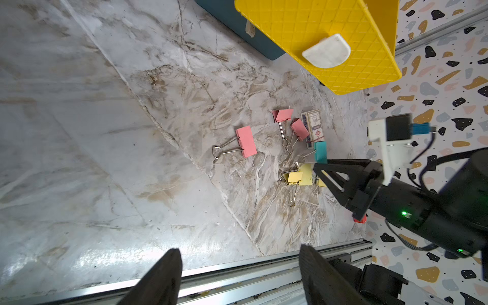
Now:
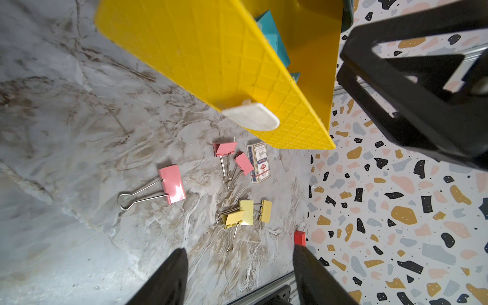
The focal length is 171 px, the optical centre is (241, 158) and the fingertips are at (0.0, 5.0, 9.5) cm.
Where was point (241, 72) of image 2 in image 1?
[325, 10]
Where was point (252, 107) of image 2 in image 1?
[330, 39]
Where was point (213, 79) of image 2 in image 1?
[300, 25]
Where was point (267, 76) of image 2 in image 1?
[345, 8]
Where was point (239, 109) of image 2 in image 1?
[318, 45]
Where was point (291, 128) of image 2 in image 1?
[357, 62]
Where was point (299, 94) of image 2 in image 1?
[370, 19]
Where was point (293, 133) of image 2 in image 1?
[359, 68]
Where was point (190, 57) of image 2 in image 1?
[290, 8]
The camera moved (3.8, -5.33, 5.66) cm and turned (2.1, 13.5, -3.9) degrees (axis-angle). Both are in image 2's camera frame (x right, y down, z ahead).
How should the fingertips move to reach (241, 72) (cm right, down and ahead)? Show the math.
Match in image 1: (325, 10)
Lens distortion: small
Without the rotation = (325, 10) rotated by (-2.1, -13.5, 3.9) degrees = (286, 36)
Parallax in x = 286 - 241 = 45 px
Pixels from centre = 286 - 241 = 45 px
Depth = (focal length × move right - pixels from centre × move ahead) / parallax = (171 × 3.8 - 45 × 5.66) / 45 = (649.8 - 254.7) / 45 = 395.1 / 45 = 8.8 cm
Right of the camera ≈ 0.0 cm
Down from the camera ≈ -4.2 cm
From the fingertips = (right, down, depth) - fingertips = (0.0, -4.2, 8.8) - (0.0, 5.0, 9.5) = (0.0, -9.2, -0.7) cm
Between the fingers? no
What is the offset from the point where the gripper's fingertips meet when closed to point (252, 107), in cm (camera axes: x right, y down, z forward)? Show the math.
Match in image 1: (330, 39)
Lens distortion: small, but non-square pixels can throw off triangulation
Depth by eye ≈ 10.4 cm
Right of the camera ≈ 0.7 cm
Down from the camera ≈ -2.9 cm
From the fingertips = (right, down, depth) - fingertips = (0.7, -2.9, 10.4) - (0.0, 5.0, 9.5) = (0.7, -7.9, 0.9) cm
Between the fingers? no
